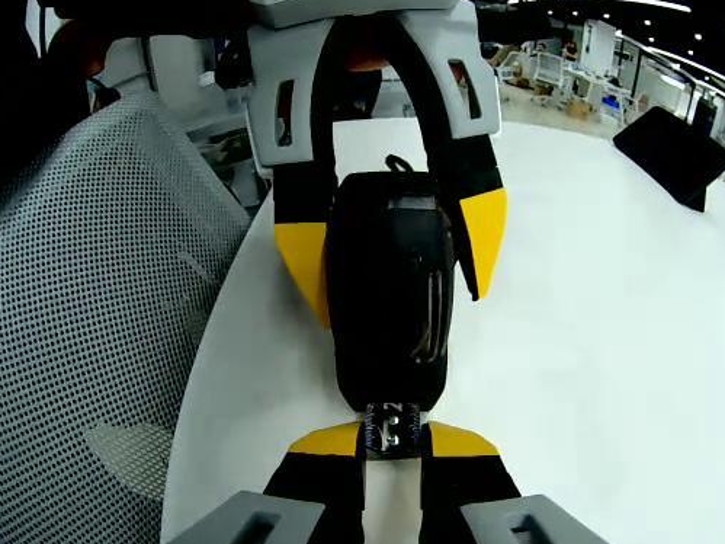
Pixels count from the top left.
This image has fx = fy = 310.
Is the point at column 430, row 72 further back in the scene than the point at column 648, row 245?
No

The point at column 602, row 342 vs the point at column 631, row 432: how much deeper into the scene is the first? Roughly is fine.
39 millimetres

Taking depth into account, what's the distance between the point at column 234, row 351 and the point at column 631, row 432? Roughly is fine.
217 millimetres

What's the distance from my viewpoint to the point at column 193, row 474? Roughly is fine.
108 millimetres

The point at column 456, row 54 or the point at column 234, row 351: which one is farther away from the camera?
The point at column 234, row 351

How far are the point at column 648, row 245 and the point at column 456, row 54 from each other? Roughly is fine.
240 millimetres

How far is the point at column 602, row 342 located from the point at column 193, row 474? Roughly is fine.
228 millimetres

